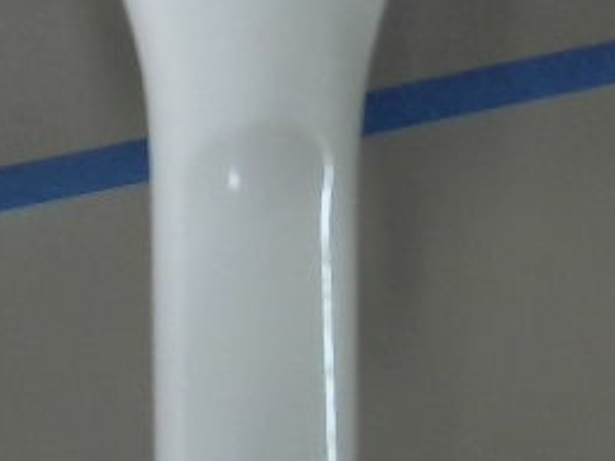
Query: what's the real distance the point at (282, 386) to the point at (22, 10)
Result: About 117 millimeters
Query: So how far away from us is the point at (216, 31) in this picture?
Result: About 120 millimeters
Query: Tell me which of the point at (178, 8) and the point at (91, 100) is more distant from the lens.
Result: The point at (91, 100)
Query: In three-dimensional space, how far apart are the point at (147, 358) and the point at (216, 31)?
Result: About 146 millimeters
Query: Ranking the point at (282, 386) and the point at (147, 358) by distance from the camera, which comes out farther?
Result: The point at (147, 358)
